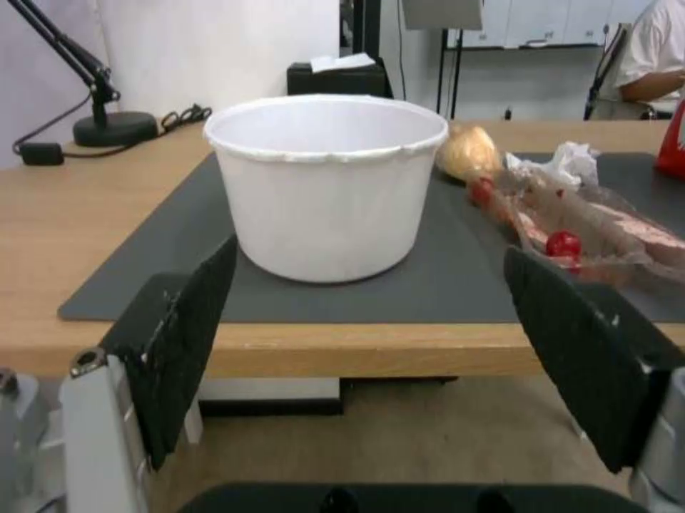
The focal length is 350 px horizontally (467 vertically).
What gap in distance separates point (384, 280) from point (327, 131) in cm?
19.3

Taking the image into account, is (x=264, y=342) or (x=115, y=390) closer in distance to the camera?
(x=115, y=390)

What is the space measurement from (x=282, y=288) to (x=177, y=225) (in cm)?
16.8

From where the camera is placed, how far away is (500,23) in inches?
103.83

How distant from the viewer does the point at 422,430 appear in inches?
46.93

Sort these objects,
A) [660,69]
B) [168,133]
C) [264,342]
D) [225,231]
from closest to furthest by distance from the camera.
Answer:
[264,342], [225,231], [168,133], [660,69]

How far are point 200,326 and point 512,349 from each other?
24.2 centimetres

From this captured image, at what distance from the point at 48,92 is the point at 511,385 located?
5.158 feet

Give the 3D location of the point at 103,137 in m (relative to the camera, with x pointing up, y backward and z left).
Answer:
(0.164, -0.621, 0.433)

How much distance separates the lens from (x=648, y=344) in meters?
0.08

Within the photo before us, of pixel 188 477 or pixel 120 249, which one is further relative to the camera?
pixel 188 477

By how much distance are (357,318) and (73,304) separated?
0.24 m

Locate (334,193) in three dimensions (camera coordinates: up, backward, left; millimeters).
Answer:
(38, -269, 7)

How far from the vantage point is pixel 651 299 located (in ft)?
0.94

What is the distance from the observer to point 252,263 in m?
0.34

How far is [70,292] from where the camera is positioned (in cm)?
30.5

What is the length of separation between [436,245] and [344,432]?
0.94 meters

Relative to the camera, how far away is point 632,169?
54.7 cm

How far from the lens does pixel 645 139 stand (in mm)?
692

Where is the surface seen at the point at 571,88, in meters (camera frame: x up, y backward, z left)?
(1.101, -2.974, -1.958)

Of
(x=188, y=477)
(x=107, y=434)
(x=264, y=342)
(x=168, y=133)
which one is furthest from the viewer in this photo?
(x=188, y=477)

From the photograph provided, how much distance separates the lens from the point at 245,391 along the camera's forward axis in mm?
1235
